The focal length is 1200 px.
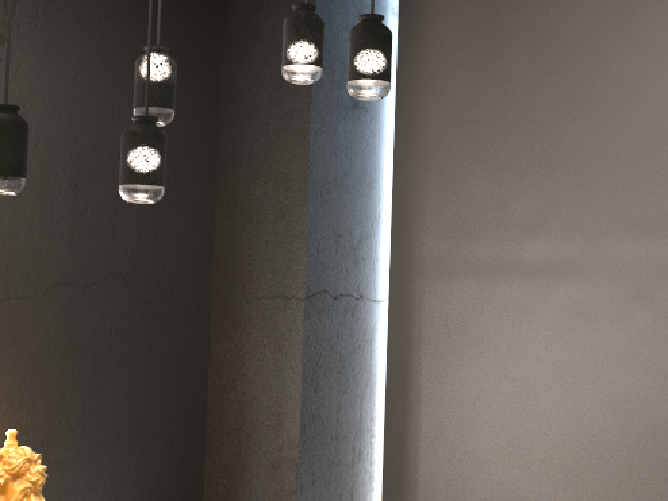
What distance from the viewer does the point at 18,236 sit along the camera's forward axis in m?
4.81

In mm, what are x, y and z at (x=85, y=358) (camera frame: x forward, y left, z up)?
(5007, 1052, -459)

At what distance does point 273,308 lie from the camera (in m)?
5.05

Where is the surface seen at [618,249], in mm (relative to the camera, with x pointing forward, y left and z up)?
(4240, -982, 5)

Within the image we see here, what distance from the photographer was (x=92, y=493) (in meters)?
5.02

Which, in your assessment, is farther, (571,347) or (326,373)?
(326,373)

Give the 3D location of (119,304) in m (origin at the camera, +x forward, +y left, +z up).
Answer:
(5.11, 0.93, -0.23)

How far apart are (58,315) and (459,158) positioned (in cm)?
177

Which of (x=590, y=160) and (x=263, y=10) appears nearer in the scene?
(x=590, y=160)

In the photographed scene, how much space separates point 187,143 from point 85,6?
0.76m

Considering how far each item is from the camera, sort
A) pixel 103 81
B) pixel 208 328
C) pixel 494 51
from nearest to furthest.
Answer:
pixel 494 51 < pixel 103 81 < pixel 208 328

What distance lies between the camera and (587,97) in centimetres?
438

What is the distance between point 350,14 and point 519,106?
89 cm

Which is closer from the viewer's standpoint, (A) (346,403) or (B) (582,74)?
(B) (582,74)

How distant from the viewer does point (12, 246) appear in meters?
4.80

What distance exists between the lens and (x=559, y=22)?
14.7ft

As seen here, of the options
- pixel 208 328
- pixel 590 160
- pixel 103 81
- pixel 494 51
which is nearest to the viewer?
pixel 590 160

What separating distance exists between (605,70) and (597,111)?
0.14 m

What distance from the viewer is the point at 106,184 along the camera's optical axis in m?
5.07

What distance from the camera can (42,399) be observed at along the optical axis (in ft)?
16.0

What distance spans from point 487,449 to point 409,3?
1.90 m

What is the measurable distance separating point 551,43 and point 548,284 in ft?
2.94

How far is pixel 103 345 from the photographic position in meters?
5.06
